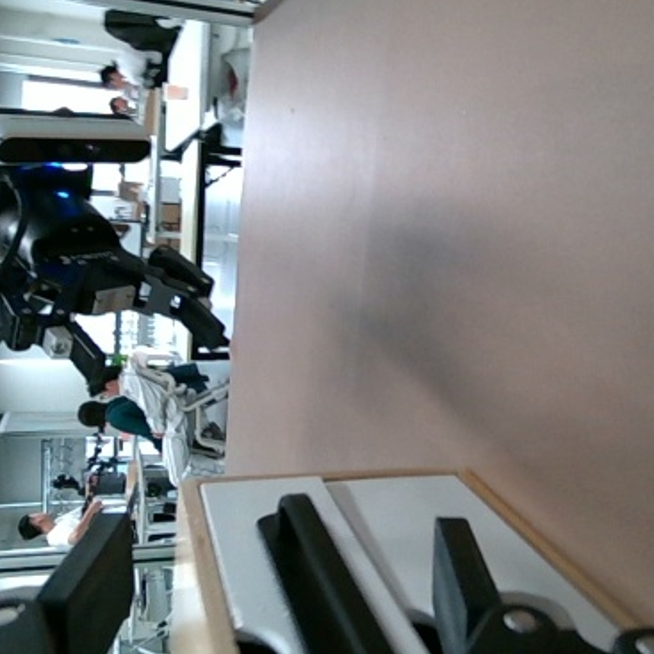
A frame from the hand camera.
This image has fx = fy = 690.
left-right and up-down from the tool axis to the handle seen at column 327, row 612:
right: 0.01m; down: 0.09m
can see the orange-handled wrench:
no
